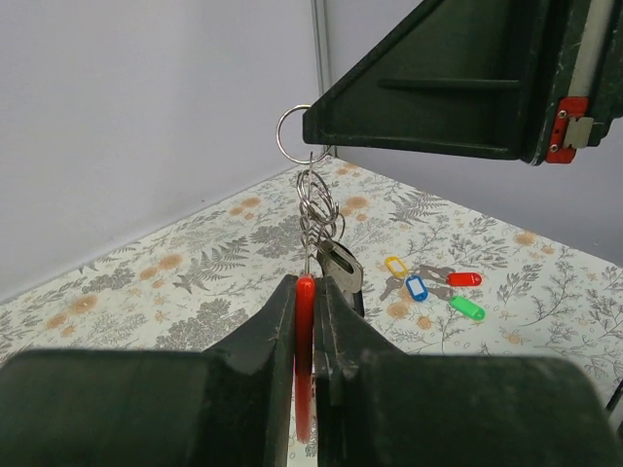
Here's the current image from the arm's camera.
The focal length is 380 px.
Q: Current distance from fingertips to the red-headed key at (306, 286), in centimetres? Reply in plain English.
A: The separation between the fingertips and the red-headed key at (306, 286) measures 2.7 cm.
